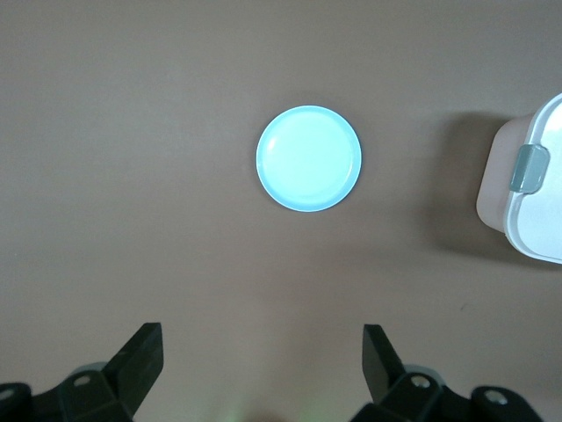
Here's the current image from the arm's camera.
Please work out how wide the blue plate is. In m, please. about 0.188 m
